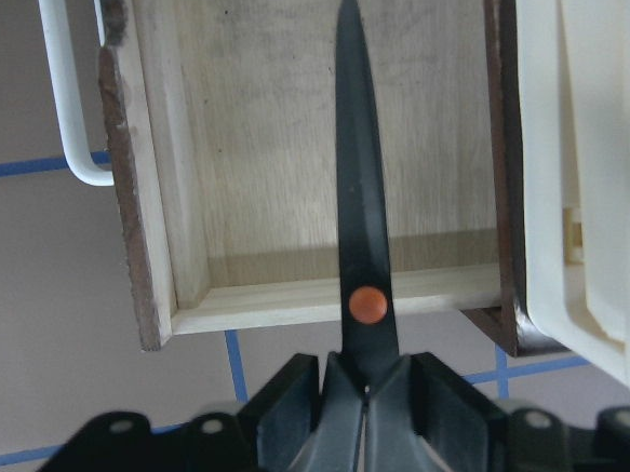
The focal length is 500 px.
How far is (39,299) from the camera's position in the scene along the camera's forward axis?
0.404m

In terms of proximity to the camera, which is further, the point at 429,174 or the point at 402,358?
the point at 429,174

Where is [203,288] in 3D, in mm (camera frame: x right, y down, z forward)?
(-62, 29, 280)

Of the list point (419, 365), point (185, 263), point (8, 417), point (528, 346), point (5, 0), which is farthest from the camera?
point (8, 417)

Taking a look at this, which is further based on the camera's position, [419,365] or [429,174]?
[429,174]

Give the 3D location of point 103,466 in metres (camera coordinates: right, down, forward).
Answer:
(-0.037, 0.040, 0.089)

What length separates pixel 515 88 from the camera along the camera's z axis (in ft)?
0.660

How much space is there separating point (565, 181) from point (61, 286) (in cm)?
37.4

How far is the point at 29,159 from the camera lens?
0.389 meters

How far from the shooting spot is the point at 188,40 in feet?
0.883

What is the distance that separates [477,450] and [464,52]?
8.91 inches

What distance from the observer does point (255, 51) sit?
0.270m

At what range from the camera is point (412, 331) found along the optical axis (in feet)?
1.403

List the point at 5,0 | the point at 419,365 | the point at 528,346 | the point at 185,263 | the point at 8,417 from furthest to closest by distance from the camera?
the point at 8,417 → the point at 5,0 → the point at 185,263 → the point at 528,346 → the point at 419,365

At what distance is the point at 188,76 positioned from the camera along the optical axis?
27.2 centimetres

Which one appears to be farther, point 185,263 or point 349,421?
point 185,263

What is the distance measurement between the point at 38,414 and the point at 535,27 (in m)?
0.450

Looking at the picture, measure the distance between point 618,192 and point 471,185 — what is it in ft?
0.396

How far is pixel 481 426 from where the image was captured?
10.0cm

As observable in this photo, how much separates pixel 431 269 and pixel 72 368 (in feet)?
1.007

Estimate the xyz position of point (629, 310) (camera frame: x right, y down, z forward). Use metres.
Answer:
(0.102, 0.024, 0.160)

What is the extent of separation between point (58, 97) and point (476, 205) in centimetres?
22.8

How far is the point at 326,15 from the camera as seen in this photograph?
0.267 m
